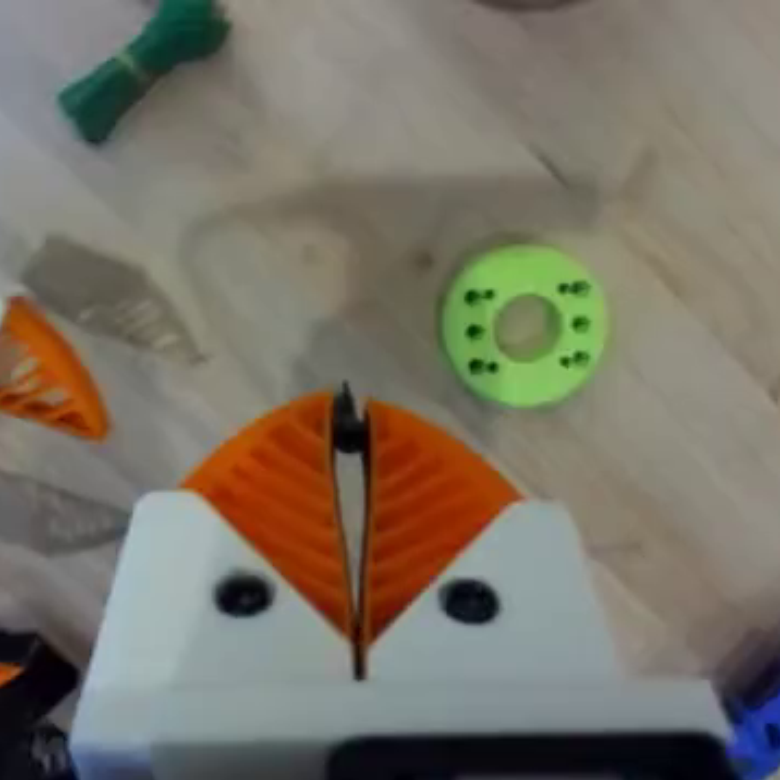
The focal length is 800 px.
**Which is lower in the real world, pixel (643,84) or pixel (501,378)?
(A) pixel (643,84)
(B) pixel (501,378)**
A

